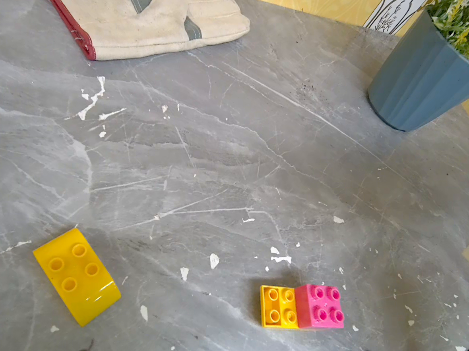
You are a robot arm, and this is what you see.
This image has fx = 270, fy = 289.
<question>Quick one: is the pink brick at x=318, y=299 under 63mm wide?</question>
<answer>yes</answer>
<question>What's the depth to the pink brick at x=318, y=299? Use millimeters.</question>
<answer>Close to 216mm.</answer>
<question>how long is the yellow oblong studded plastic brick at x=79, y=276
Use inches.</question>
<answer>My estimate is 2.4in.</answer>
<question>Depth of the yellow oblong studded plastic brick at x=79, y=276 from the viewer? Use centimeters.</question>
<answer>It's about 18.5cm away.</answer>
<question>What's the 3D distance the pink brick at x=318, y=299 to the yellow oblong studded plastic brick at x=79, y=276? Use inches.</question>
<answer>About 7.1in.</answer>
